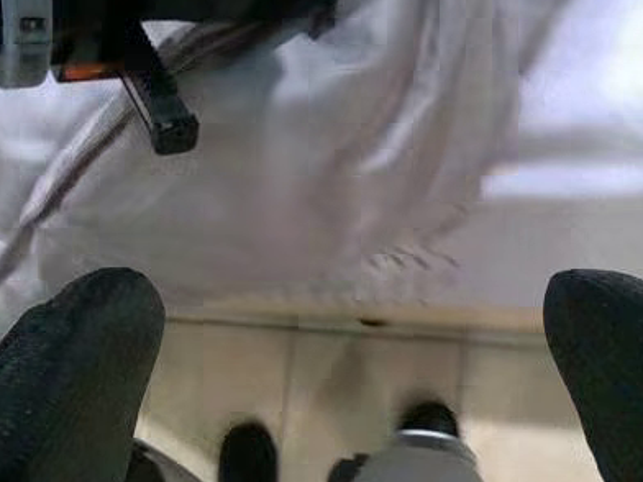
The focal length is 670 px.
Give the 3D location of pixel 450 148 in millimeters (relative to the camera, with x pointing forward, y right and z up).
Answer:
(285, 55, 39)

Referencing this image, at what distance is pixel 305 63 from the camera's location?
243mm

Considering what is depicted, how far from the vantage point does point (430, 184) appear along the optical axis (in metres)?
0.301

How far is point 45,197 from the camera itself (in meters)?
0.276

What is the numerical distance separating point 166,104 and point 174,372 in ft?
1.932

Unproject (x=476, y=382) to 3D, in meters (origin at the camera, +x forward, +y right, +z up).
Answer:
(0.664, 0.155, -0.142)

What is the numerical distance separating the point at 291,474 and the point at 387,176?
0.478 metres

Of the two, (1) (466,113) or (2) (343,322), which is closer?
(1) (466,113)

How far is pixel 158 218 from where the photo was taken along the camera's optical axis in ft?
0.925

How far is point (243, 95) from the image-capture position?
0.250 meters

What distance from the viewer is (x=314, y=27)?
245 mm

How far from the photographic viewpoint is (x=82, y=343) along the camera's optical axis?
0.247 ft

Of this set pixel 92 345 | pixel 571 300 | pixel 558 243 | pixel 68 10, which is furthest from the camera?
pixel 558 243

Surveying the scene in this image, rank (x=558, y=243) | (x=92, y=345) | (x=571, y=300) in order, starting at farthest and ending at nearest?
(x=558, y=243) → (x=571, y=300) → (x=92, y=345)

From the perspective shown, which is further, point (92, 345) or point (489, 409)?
point (489, 409)

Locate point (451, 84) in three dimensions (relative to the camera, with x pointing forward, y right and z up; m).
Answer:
(0.276, 0.054, 0.065)

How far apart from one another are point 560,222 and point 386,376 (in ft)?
1.312

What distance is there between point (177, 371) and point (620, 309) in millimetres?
703

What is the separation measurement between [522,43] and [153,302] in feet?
0.718

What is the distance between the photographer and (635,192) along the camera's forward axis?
0.288m

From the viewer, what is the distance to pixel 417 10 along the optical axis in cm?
24.1

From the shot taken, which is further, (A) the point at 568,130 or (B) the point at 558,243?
(B) the point at 558,243

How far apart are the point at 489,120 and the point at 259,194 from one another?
10.1cm
